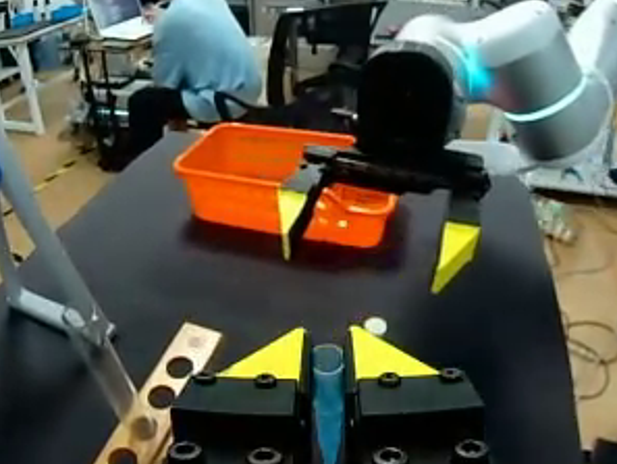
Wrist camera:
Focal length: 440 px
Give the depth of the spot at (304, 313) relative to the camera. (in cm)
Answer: Maybe 48.3cm.
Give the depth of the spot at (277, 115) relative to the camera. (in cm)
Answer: Maybe 129.2cm.
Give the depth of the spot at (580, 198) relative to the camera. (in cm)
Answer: Maybe 199.1cm.
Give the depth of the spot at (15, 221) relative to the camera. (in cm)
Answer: Maybe 188.0cm.
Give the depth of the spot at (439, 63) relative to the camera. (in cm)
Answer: Maybe 26.8cm.
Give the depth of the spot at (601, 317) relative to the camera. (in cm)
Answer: Maybe 136.6cm.
